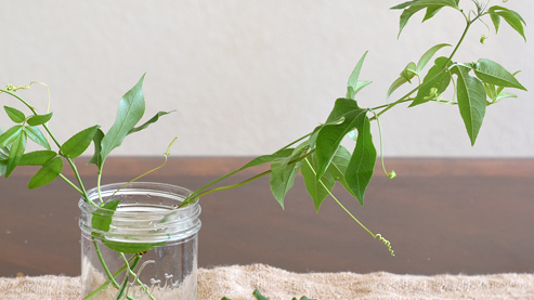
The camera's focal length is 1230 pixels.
From the viewpoint of this photo, the glass mason jar located at (139, 273) is 72.0 centimeters away.
Along the camera's viewing axis, the jar rim located at (139, 190) is 75.2 centimeters out.
Measured along its longest side, the jar rim located at (139, 190) is about 7.1 centimeters.
